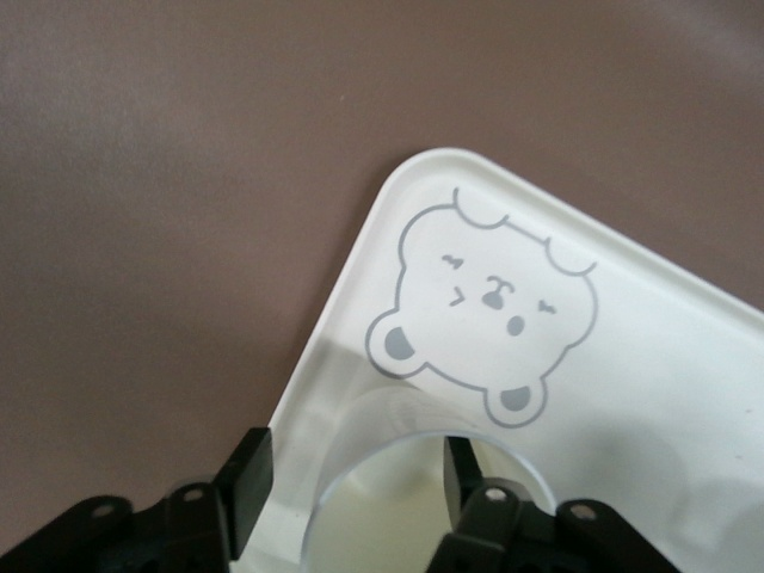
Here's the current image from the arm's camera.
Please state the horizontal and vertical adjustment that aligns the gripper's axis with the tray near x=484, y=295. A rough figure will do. 5 cm to the right / 6 cm up
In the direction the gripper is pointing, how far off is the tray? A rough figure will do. roughly 5 cm
